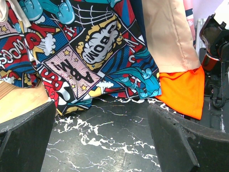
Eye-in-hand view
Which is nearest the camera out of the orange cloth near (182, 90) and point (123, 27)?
point (123, 27)
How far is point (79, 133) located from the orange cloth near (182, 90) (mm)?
289 mm
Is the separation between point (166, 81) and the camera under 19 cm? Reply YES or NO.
NO
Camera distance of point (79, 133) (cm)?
38 cm
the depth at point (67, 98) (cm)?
40 cm
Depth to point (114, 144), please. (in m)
0.35 m
